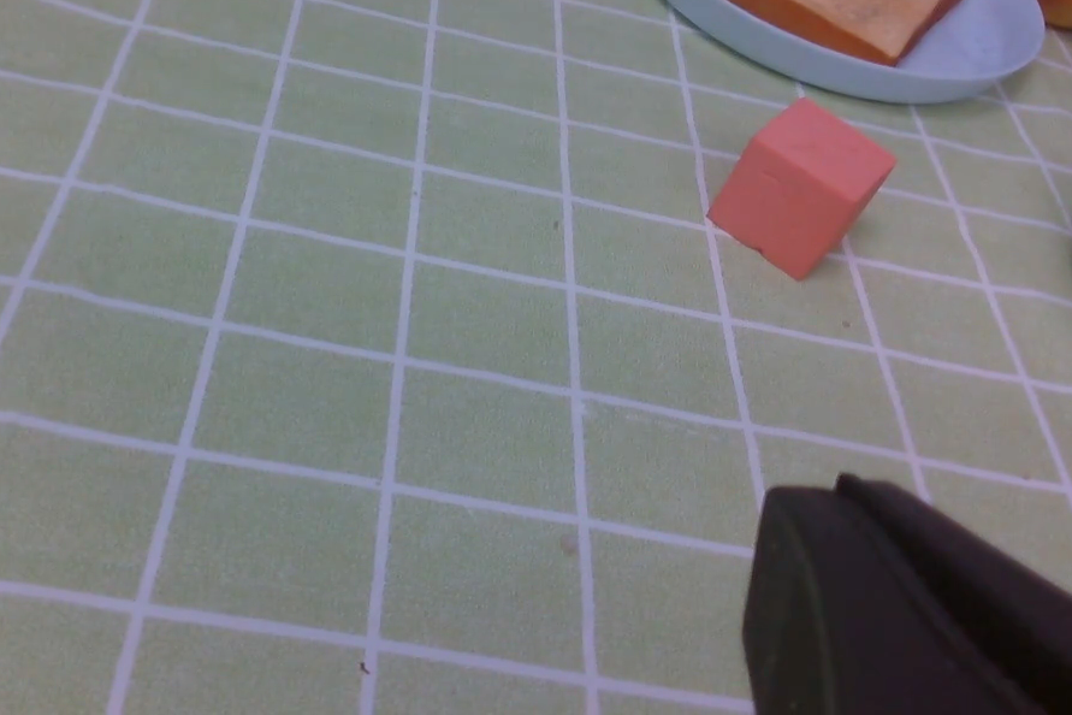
the coral cube aperture needed: 3.8 cm
